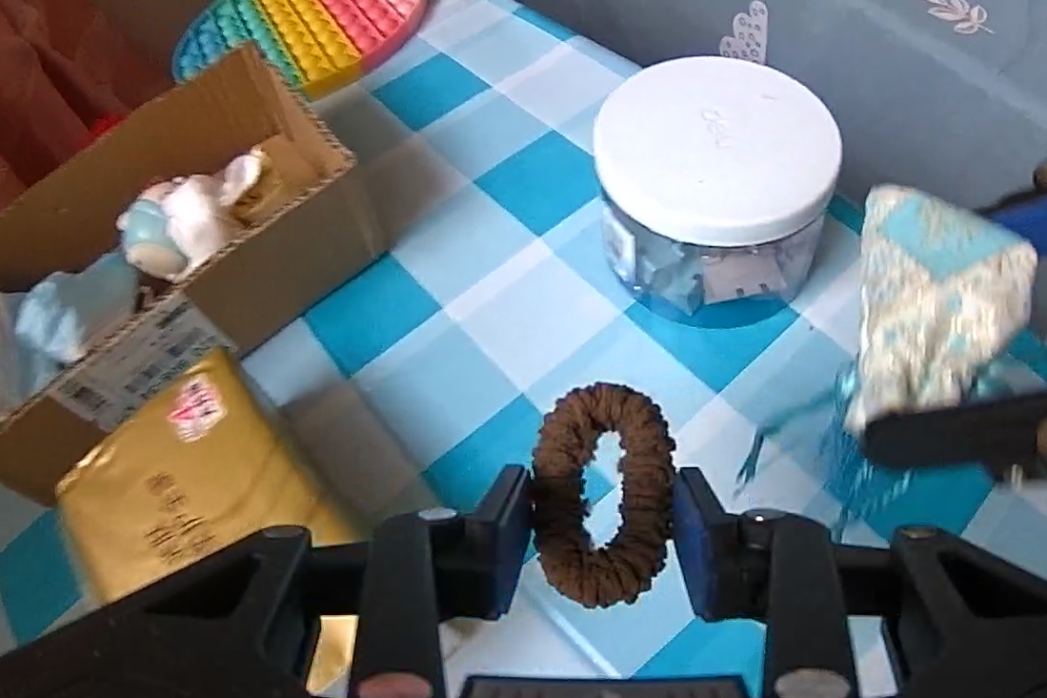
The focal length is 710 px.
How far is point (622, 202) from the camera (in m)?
0.26
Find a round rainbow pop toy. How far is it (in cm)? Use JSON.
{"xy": [333, 11], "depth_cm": 44.5}
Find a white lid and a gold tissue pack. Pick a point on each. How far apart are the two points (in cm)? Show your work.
White lid: pixel (709, 149), depth ~ 26.5 cm
Gold tissue pack: pixel (207, 467), depth ~ 21.0 cm
Gap in the image plane ~ 20.9 cm
Depth gap = 26.5 - 21.0 = 5.5 cm
Total distance = sqrt(gap in the image plane**2 + depth gap**2) = sqrt(20.9**2 + 5.5**2) = 21.6 cm
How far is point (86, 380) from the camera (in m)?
0.24
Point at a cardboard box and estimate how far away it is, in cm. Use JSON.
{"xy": [317, 239], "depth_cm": 29.3}
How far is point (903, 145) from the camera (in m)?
0.67
